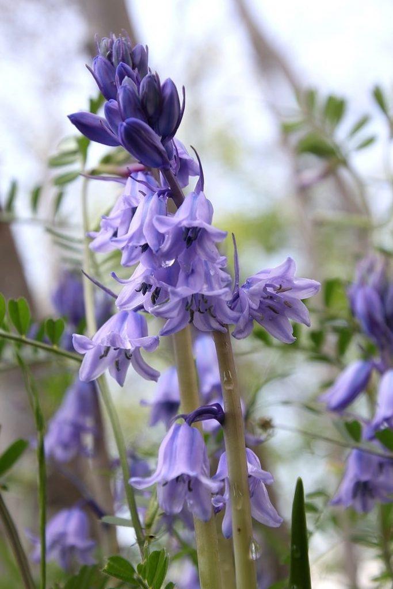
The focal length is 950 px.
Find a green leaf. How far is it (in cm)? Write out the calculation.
Position in the image: (316, 146)
Endpoints: (298, 141), (338, 152)
Span in pixels = sqrt((338 - 298)^2 + (152 - 141)^2) = 41 px
True span ≈ 1.4 cm
Distance from the camera = focal length * true span / span in pixels = 950 * 1.4 / 41 = 32.4 cm
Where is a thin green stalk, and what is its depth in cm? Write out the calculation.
Position in the image: (123, 461)
Endpoints: (100, 376), (143, 557)
Span in pixels = sqrt((143 - 100)^2 + (557 - 376)^2) = 186 px
True span ≈ 3.8 cm
Distance from the camera = focal length * true span / span in pixels = 950 * 3.8 / 186 = 19.4 cm
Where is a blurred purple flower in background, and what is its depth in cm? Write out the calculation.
Position in the image: (72, 424)
Endpoints: (60, 462), (86, 383)
Span in pixels = sqrt((86 - 60)^2 + (462 - 383)^2) = 83 px
True span ≈ 2.4 cm
Distance from the camera = focal length * true span / span in pixels = 950 * 2.4 / 83 = 27.5 cm
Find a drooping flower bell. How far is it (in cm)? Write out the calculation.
Position in the image: (182, 473)
Endpoints: (176, 424), (194, 515)
Span in pixels = sqrt((194 - 176)^2 + (515 - 424)^2) = 93 px
True span ≈ 1.6 cm
Distance from the camera = focal length * true span / span in pixels = 950 * 1.6 / 93 = 16.3 cm
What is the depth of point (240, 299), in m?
0.170
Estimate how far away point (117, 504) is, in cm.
26.8
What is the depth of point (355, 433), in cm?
21.7
